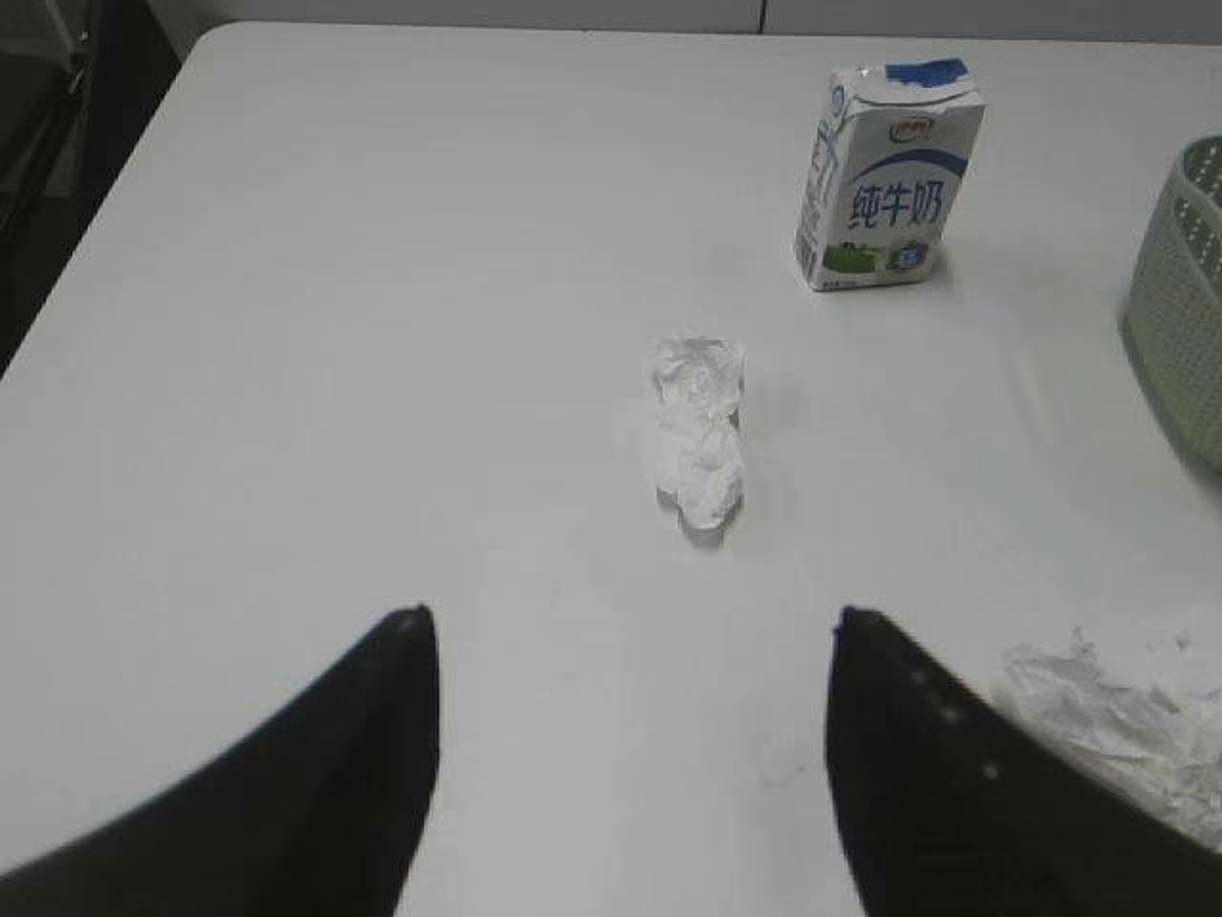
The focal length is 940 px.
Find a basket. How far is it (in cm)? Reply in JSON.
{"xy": [1173, 316], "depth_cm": 41.7}
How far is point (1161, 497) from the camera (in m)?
0.40
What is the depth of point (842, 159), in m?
0.44
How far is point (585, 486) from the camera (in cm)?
41.0
